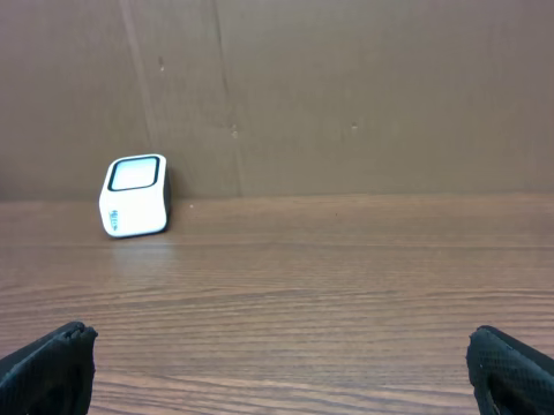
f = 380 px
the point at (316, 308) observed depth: 15.1 inches.
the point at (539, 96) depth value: 20.5 inches.
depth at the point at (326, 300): 15.4 inches.
